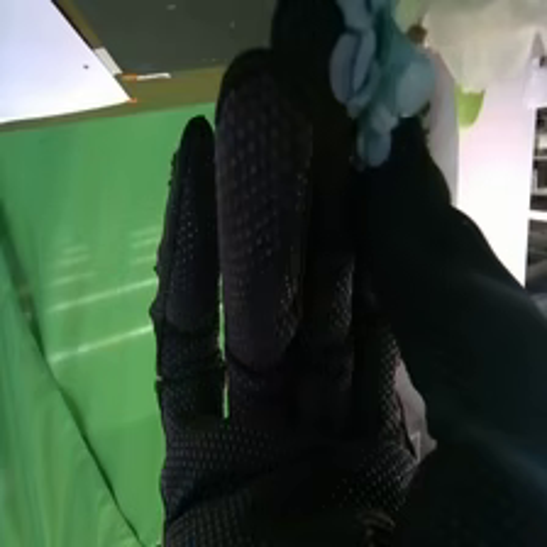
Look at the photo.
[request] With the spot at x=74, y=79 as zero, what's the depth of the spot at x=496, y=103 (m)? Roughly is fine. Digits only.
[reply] 2.3
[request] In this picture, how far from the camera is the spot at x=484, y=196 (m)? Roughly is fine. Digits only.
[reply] 2.7
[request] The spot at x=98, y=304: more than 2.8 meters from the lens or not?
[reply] No
